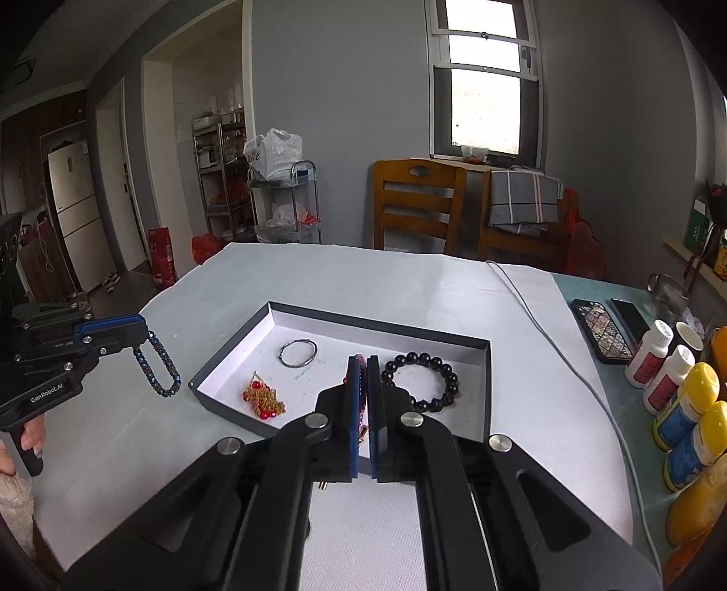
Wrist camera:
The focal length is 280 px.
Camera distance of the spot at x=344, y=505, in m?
0.186 metres.

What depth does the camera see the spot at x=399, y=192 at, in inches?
45.7 inches.

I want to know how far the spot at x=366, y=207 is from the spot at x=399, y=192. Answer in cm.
20.9 centimetres.

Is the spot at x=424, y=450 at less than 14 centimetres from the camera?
Yep.

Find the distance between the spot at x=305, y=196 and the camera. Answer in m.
1.251 metres.

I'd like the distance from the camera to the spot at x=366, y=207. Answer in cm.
131.2 centimetres.

